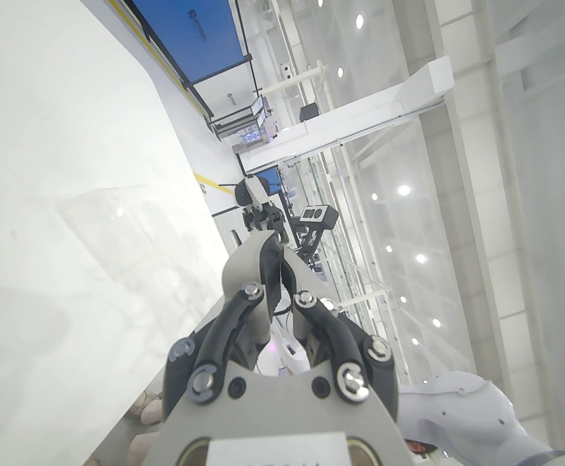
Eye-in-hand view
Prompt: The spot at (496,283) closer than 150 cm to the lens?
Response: No

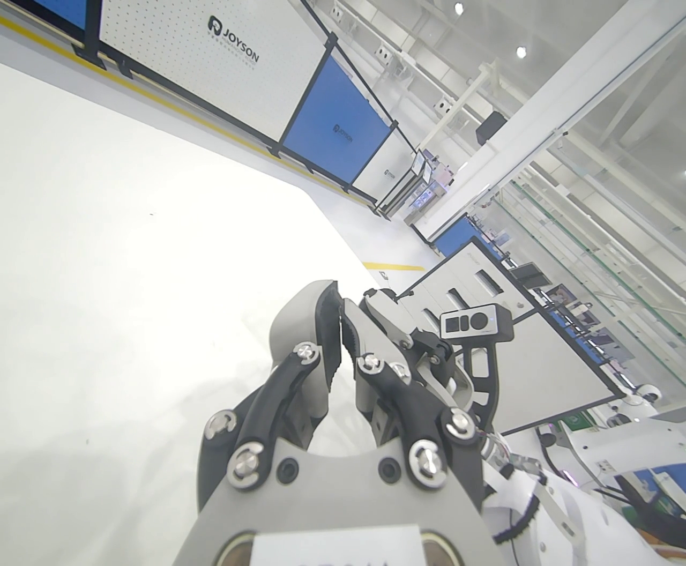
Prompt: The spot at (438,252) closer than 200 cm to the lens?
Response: No

